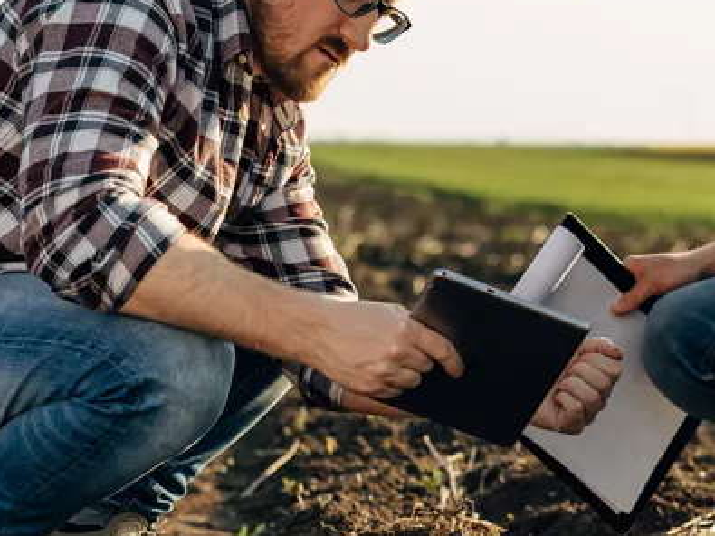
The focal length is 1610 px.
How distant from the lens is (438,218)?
1178 cm

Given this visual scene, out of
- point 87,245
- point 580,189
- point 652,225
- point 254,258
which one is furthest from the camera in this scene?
point 580,189

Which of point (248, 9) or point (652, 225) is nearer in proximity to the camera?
point (248, 9)

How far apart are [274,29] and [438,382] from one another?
788mm

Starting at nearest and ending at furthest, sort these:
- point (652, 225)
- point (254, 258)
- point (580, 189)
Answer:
point (254, 258), point (652, 225), point (580, 189)

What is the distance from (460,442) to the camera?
5.22 m

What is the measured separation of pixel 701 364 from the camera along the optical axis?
146 inches

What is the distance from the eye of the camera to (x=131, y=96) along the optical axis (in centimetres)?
302

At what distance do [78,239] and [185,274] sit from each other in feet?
0.66

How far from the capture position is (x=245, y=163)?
3.50 meters

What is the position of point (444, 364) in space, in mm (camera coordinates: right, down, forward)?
(164, 182, 3025)

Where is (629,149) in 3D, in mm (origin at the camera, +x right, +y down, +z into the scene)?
(4137, -1808, 24249)

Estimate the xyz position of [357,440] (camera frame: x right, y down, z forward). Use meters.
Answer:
(0.00, 0.57, 5.33)

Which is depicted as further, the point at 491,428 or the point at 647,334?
the point at 647,334

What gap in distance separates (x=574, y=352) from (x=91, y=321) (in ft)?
3.02

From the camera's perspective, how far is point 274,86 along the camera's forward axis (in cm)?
339

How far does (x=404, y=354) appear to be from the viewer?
2.91 meters

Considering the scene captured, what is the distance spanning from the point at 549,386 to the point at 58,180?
1.00 metres

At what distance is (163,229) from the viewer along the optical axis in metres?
2.93

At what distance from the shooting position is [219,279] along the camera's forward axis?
2.92m

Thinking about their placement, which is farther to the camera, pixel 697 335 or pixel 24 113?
pixel 697 335

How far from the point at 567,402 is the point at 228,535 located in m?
1.64

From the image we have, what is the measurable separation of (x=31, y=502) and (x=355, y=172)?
47.4 feet
